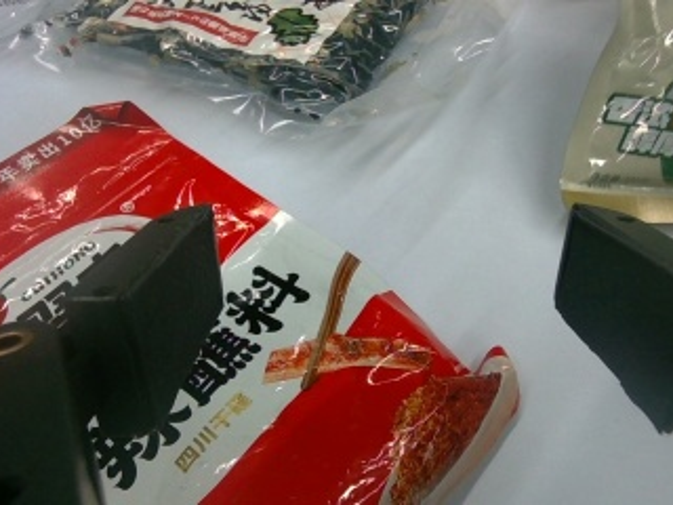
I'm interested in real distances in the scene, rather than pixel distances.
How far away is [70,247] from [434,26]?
0.215 meters

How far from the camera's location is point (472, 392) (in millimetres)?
128

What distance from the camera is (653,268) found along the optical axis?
7.5 cm

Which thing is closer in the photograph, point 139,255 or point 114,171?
point 139,255

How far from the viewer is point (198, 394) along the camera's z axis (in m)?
0.144

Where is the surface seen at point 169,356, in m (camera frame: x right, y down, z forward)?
(-0.030, 0.018, 0.083)

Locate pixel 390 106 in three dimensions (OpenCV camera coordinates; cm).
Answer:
(2.6, -7.1, 22.1)

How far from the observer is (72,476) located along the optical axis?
49mm

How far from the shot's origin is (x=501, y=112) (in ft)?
0.737

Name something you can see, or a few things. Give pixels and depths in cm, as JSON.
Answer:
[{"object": "red seasoning packet", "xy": [337, 388], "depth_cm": 13.7}]

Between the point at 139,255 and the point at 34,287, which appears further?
the point at 34,287

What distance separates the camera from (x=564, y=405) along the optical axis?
0.146 m

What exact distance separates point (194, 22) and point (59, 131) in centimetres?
8.9

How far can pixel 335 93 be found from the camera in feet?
0.688

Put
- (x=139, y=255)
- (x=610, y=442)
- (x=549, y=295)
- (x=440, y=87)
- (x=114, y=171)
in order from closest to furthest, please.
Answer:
(x=139, y=255) < (x=610, y=442) < (x=549, y=295) < (x=114, y=171) < (x=440, y=87)

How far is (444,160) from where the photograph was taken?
20.7cm

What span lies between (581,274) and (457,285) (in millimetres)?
79
